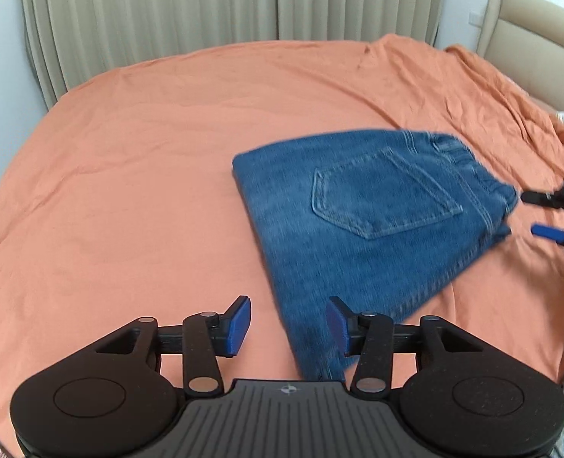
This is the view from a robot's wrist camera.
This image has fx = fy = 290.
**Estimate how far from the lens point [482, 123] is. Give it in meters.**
0.507

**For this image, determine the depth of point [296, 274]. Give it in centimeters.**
23.2

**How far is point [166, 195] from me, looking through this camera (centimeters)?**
31.8

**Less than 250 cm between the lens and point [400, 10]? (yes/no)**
Yes.

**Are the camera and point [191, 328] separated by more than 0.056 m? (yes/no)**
Yes.

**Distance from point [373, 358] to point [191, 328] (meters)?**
0.059

